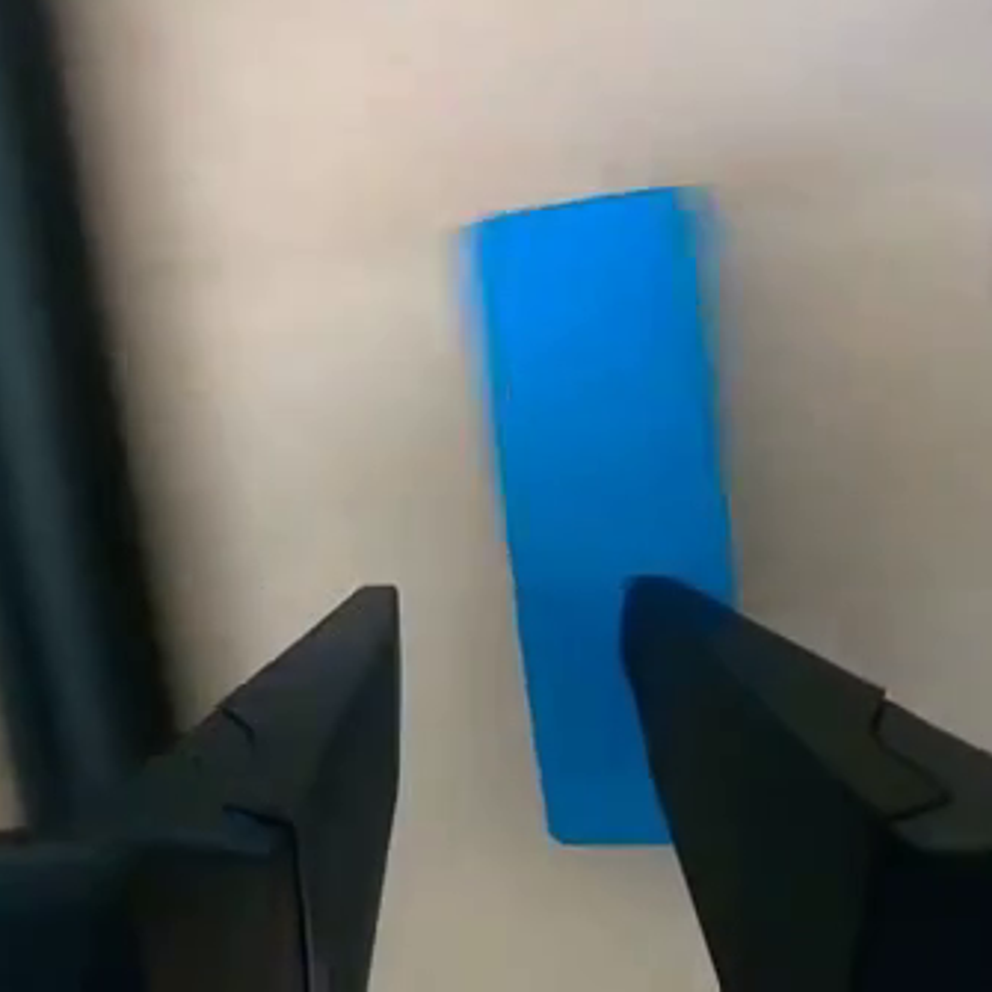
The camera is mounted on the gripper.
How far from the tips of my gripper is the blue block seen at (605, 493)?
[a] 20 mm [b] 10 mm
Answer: [a]
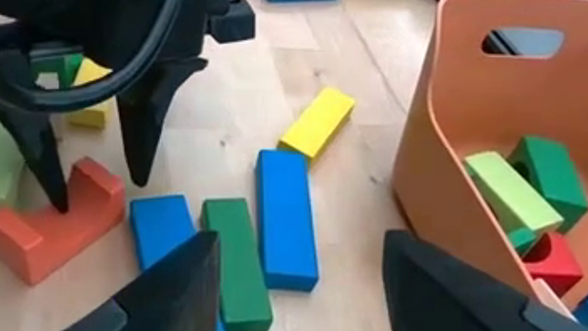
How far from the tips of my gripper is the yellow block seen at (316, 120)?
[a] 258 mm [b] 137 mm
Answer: [a]
